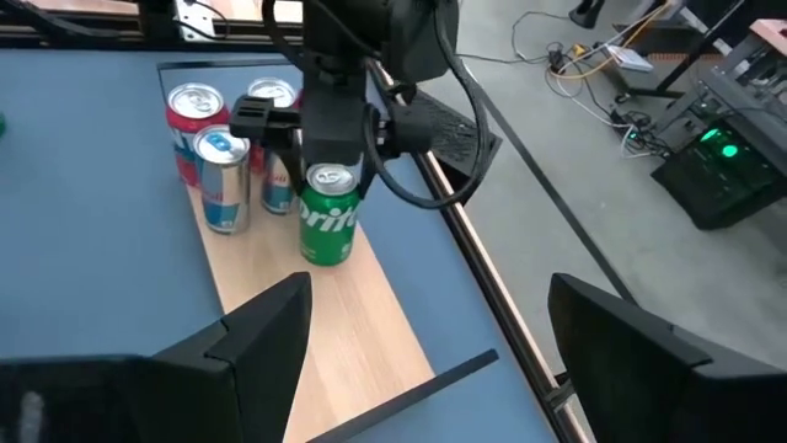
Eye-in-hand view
the green can seen at <328, 214> L-R distance from jaws - 86 mm left.
end effector to the green can seen at <328, 214> axial - 305 mm.
